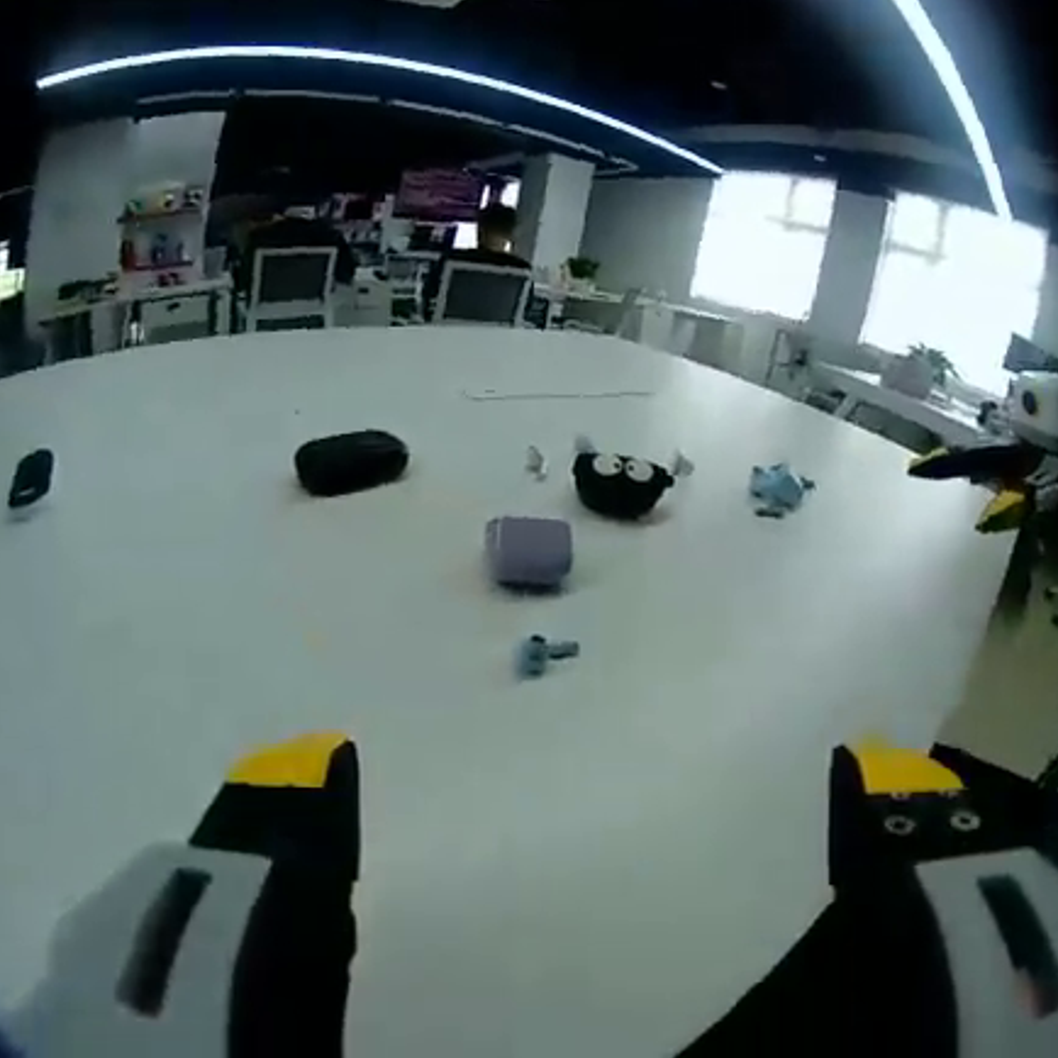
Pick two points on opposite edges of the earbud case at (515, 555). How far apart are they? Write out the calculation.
Actual size: about 4.7 cm
Edge pixels: (486, 555), (571, 555)
Size in pixels = 571 - 486 = 85 px
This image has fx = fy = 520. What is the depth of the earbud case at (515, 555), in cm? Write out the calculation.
Depth = focal length * actual size / size in pixels = 520 * 4.7 / 85 = 28.8 cm
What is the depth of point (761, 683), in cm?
24.2
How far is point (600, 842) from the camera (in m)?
0.155
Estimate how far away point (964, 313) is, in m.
3.461
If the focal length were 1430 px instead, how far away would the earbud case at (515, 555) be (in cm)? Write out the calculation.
Depth = focal length * actual size / size in pixels = 1430 * 4.7 / 85 = 79.1 cm
